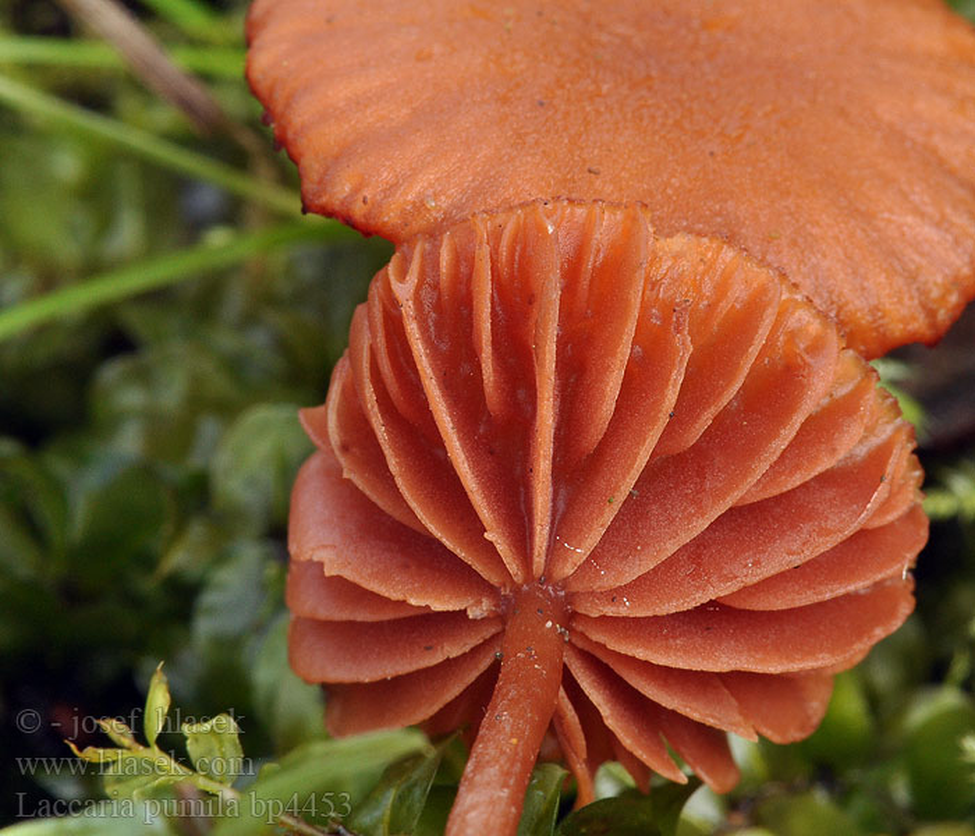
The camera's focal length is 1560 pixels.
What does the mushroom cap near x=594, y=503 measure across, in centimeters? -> 1.9
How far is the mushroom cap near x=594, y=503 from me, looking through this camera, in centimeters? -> 4.7
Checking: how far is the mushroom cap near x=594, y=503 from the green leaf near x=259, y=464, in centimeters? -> 1.9
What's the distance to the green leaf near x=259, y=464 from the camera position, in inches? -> 2.4
